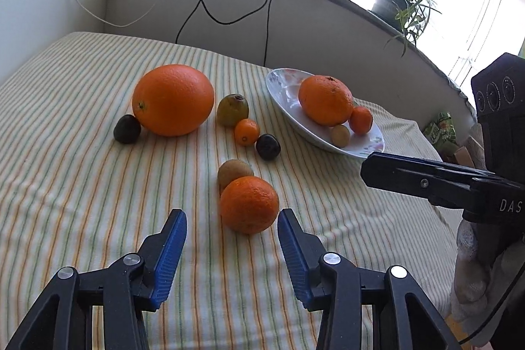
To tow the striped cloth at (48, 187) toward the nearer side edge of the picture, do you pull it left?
yes
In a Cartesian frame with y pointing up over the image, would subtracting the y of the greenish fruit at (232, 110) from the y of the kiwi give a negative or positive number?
negative
